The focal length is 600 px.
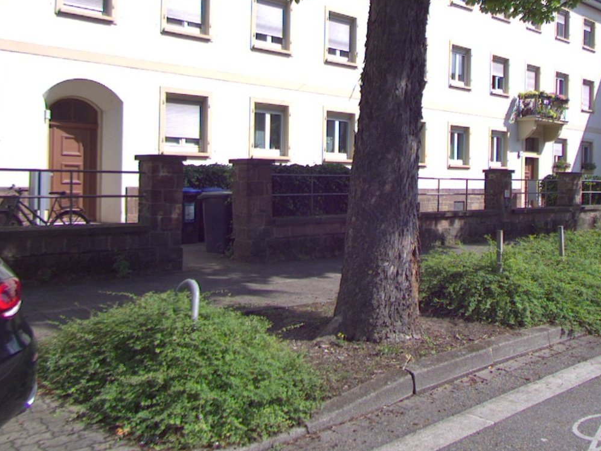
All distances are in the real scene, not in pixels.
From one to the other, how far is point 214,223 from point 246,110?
21.5 ft

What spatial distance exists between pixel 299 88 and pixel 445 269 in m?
11.9

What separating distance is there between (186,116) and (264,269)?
25.3 ft

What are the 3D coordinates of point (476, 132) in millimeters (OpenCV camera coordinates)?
(6987, -3556, 23449)

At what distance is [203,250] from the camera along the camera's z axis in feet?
35.6

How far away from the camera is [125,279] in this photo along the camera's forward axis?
794 centimetres

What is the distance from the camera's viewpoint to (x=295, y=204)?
35.9 ft

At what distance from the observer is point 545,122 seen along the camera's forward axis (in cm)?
2663

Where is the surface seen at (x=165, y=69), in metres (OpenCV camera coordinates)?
(-3.40, -3.76, 14.91)

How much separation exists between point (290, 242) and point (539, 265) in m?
4.40

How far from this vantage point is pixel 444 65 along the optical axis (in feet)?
71.9

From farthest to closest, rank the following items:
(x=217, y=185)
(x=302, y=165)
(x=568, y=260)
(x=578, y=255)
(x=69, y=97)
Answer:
(x=69, y=97), (x=217, y=185), (x=302, y=165), (x=578, y=255), (x=568, y=260)

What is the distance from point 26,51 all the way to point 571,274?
11.6 meters

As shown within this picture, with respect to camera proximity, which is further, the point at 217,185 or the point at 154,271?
the point at 217,185

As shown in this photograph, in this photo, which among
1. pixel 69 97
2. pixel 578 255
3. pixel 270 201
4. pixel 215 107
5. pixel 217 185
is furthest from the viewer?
pixel 215 107

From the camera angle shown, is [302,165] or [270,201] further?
[302,165]

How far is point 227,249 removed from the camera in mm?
10452

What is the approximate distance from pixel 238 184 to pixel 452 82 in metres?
14.8

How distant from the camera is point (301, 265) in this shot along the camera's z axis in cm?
934

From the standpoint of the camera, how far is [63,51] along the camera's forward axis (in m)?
13.3

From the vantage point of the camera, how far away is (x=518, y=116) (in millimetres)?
25241

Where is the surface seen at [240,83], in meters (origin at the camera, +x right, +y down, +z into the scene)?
(-1.66, -3.75, 16.34)

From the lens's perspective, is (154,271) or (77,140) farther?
(77,140)
